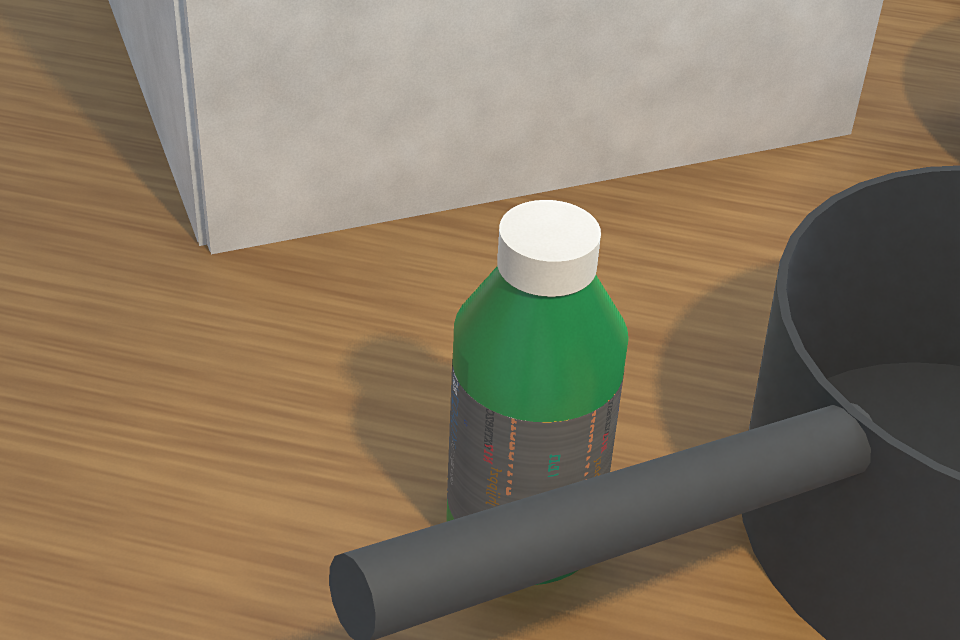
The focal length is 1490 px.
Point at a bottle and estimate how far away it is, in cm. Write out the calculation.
Location: (535, 365)
Opposite edges: (452, 359), (624, 365)
Size in pixels = √((624 − 452)² + (365 − 359)²) = 172 px
Actual size ≈ 5.3 cm
Depth = focal length × actual size / size in pixels = 1490 × 5.3 / 172 = 45.9 cm
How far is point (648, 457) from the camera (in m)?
0.55
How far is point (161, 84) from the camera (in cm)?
64.6
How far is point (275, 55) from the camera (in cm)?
58.1
